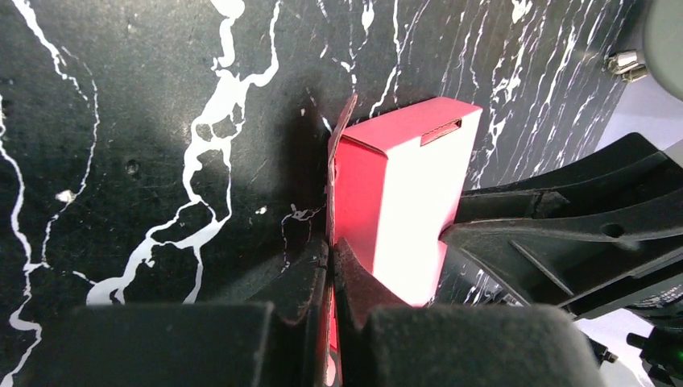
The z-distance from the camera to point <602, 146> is 25 in.
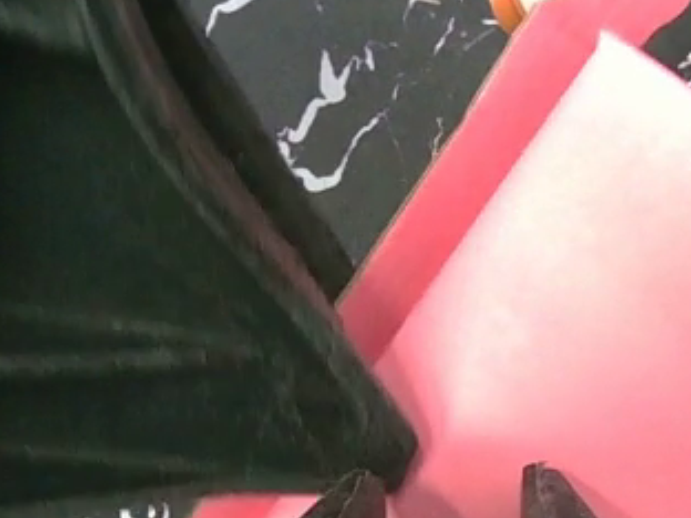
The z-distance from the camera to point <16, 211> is 5 in.
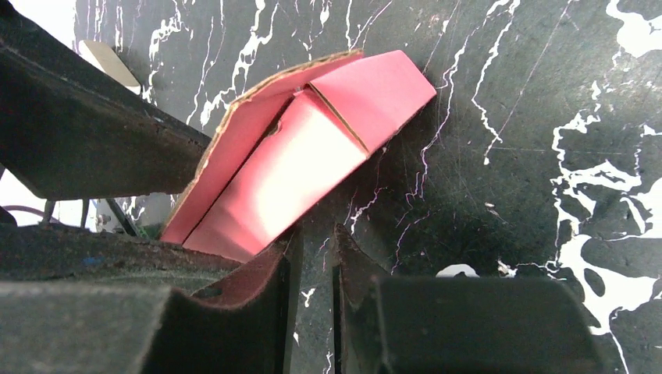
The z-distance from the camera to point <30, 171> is 4 in.
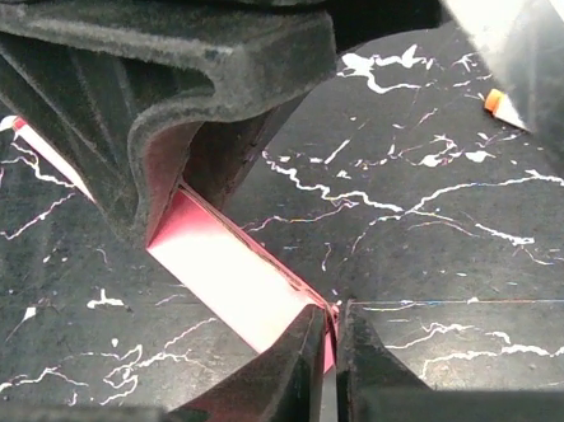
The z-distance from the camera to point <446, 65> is 11 in.
